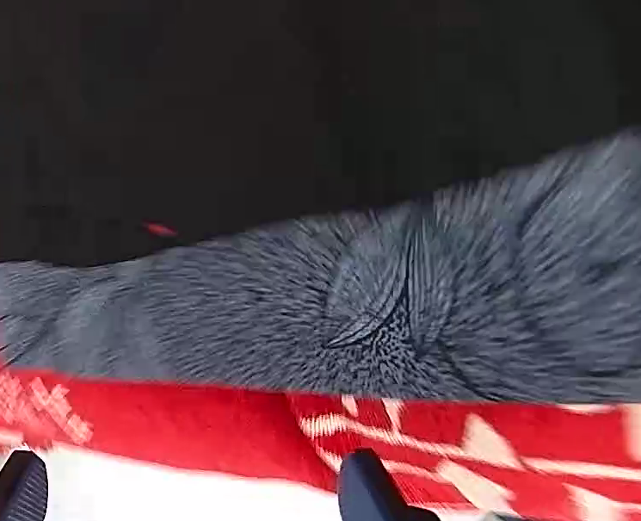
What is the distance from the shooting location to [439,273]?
146mm

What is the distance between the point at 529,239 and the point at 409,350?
0.053 metres

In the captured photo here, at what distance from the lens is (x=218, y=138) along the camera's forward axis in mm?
178

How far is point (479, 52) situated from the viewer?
11.8 cm

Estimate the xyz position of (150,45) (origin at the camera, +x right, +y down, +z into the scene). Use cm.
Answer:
(-6.2, -8.7, 18.9)

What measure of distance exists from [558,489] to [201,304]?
0.162 metres

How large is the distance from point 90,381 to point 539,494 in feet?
0.899

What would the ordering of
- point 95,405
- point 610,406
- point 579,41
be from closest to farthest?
point 579,41, point 610,406, point 95,405

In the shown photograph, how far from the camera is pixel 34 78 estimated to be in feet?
0.786

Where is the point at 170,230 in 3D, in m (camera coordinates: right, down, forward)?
(-0.059, -0.012, 0.204)

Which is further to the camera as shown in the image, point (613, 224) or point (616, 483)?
point (616, 483)

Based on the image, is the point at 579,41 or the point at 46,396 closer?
the point at 579,41

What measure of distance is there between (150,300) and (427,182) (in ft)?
0.449

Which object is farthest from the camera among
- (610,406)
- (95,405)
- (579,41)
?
(95,405)

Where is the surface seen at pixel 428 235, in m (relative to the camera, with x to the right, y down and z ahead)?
(0.030, -0.007, 0.144)

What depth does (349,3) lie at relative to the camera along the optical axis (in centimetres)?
13.4

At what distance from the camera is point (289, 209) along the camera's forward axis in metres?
0.168

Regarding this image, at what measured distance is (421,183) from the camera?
140 millimetres

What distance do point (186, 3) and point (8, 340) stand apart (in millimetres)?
230

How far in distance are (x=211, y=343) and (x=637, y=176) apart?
0.540ft

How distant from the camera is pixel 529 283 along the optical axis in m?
0.133

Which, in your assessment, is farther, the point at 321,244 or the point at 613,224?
the point at 321,244

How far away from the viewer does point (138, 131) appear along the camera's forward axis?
201mm
